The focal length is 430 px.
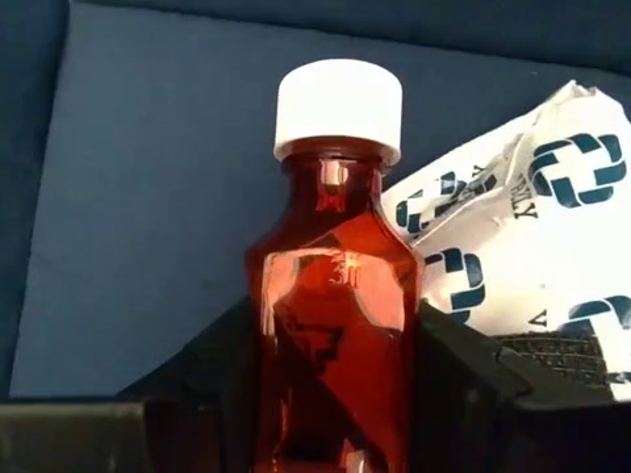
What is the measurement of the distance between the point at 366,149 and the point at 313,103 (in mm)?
14

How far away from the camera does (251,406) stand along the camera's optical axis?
0.263 feet

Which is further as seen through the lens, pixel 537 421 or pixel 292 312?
pixel 292 312

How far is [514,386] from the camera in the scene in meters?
0.063

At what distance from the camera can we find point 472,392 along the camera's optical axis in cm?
6.8

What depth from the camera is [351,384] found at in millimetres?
79

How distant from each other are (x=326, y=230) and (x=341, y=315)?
0.016 m

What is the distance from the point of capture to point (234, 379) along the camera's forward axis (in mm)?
67

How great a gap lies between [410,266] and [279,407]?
37 millimetres

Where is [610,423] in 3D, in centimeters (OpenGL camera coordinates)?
(2.9, -1.8, -4.3)

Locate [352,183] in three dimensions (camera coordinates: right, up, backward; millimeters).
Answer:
(7, 11, -85)

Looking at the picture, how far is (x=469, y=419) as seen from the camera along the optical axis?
0.069 m

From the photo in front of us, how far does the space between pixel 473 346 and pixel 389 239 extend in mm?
24

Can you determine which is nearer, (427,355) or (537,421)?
(537,421)

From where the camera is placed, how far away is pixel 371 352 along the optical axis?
0.260 ft

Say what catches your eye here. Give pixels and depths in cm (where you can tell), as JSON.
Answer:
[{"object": "red bottle", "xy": [329, 302], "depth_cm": 7.9}, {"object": "white patterned packet", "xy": [533, 225]}]

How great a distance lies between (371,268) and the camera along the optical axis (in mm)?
80
